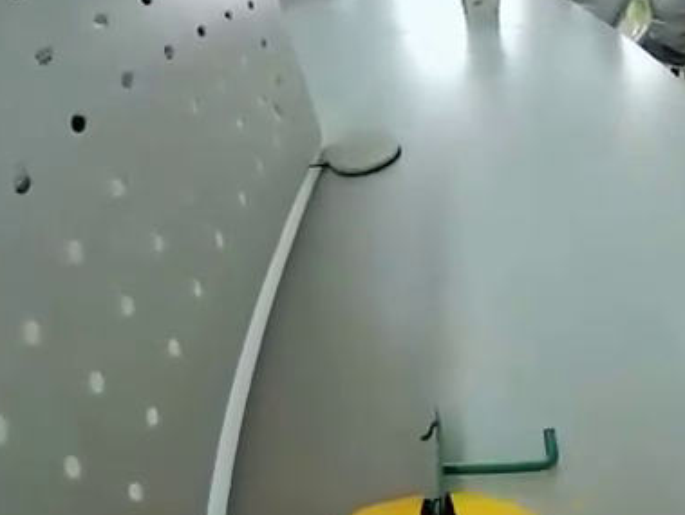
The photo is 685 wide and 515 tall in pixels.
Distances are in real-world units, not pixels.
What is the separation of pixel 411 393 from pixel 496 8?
0.570m

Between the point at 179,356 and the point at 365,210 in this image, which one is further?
the point at 365,210

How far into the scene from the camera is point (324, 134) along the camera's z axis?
0.301 m

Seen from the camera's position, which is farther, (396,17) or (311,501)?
(396,17)

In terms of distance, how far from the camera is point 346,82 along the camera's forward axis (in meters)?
0.385

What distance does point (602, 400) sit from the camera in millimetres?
109

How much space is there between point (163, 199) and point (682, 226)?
246mm

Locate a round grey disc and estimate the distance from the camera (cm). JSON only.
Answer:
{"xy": [358, 154], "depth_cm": 26.2}

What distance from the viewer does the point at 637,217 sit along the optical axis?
160 millimetres

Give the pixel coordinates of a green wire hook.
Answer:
(488, 468)

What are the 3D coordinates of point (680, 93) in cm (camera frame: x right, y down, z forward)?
(31.8, -19.0, 24.7)

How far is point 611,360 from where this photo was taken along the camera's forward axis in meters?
0.118

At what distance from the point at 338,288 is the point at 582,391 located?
0.392 ft

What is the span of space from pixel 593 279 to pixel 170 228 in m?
0.176

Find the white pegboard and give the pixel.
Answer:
[46,293]

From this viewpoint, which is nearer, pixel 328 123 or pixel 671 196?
pixel 671 196

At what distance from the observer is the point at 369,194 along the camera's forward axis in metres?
0.230

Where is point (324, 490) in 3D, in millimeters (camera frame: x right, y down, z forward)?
(-10, 84, 122)

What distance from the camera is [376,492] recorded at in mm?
116

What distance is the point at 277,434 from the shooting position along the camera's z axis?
14.3 centimetres
